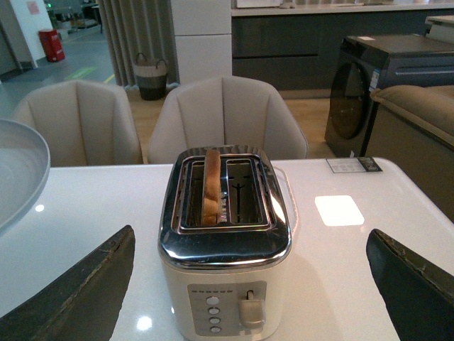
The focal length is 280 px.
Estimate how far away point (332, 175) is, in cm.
74.4
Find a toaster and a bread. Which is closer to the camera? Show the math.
Toaster: at (224, 266), depth ≈ 28.1 cm
Bread: at (211, 170), depth ≈ 35.0 cm
Depths: 28.1 < 35.0
Closer: toaster
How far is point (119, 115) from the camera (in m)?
0.900
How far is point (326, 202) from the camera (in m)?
0.653
